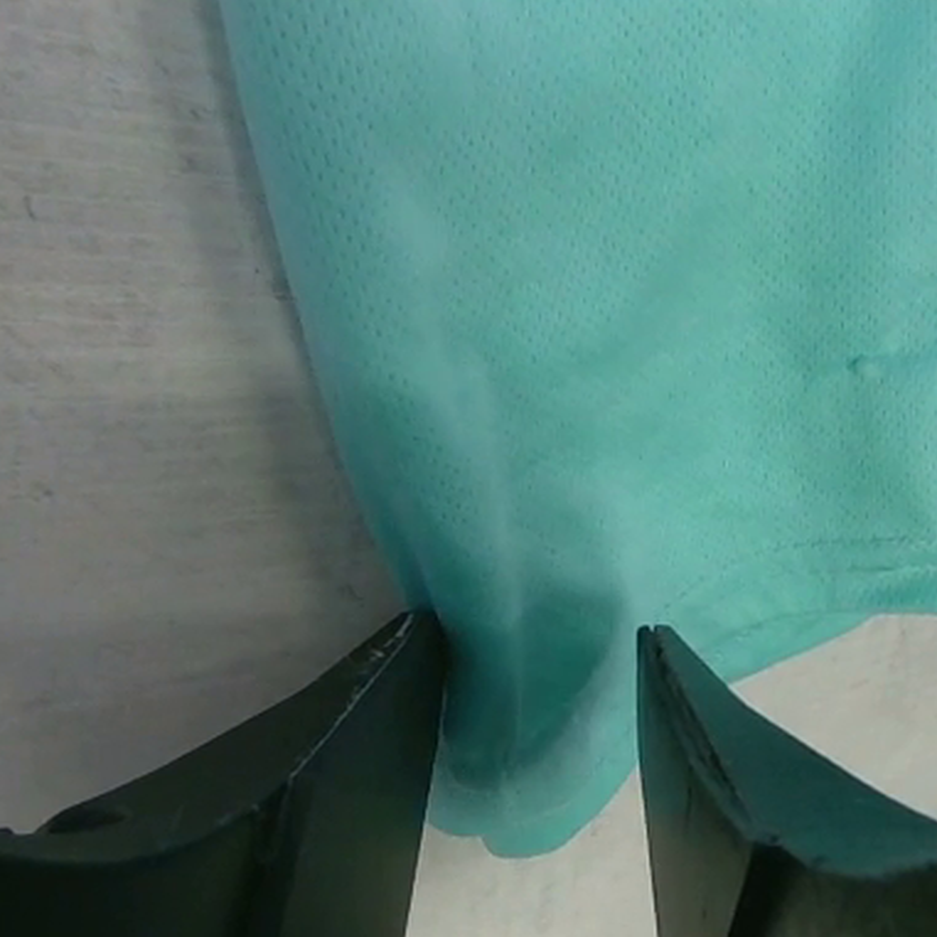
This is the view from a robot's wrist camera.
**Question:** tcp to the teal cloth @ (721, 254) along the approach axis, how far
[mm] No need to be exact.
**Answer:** about 49 mm

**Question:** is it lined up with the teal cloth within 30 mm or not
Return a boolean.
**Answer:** false

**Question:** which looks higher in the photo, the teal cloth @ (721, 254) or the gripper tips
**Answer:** the teal cloth @ (721, 254)

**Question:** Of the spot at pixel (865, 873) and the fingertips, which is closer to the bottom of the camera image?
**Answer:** the spot at pixel (865, 873)

